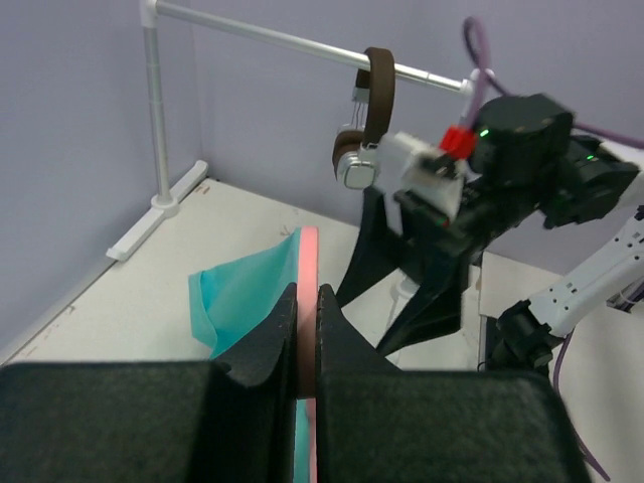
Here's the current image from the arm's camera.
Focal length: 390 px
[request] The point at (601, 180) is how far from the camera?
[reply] 343 millimeters.
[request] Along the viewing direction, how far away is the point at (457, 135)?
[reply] 280 millimeters.
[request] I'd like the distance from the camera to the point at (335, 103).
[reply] 821 millimeters.
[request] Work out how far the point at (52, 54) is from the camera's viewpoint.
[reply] 537 millimeters.
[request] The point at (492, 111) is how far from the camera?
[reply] 314 millimeters.
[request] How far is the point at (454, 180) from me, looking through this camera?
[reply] 295 millimeters.
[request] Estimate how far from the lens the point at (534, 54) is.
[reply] 662 millimeters.
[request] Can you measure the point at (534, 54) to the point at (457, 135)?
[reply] 523 millimeters.
